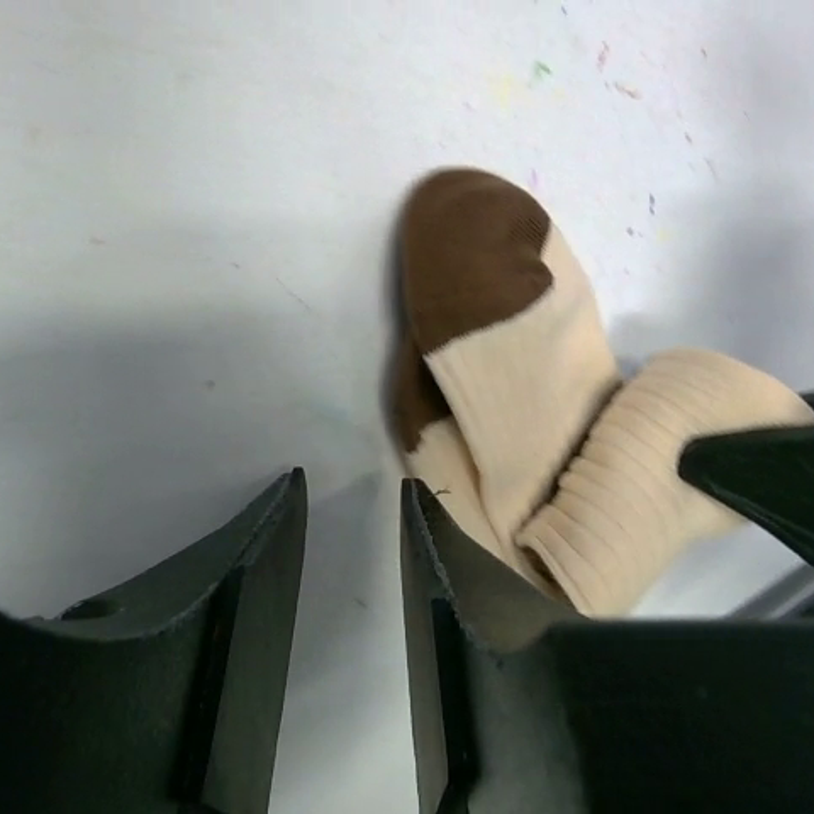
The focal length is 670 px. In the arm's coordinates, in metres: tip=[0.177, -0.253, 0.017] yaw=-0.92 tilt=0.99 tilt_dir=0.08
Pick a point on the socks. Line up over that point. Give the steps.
Socks: at (531, 424)
Going straight down, the gripper lands at: (321, 481)
Error right in the image: about 0.058 m
Error up in the image: about 0.011 m
Image right, in the arm's axes = (cos(yaw), sin(yaw)) = (cos(-0.92), sin(-0.92)) = (0.606, -0.796)
Image up, in the arm's axes = (-sin(yaw), cos(yaw)) = (0.796, 0.606)
Move = error right * image right + error up * image up = 0.058 * (0.606, -0.796) + 0.011 * (0.796, 0.606) = (0.044, -0.040) m
Target = tip + move = (0.177, -0.253) + (0.044, -0.040) = (0.221, -0.293) m
Distance to move = sqrt(0.044^2 + (-0.040)^2) = 0.059 m
Lined up already (within 0.02 m)? 0.059 >= 0.02, so no
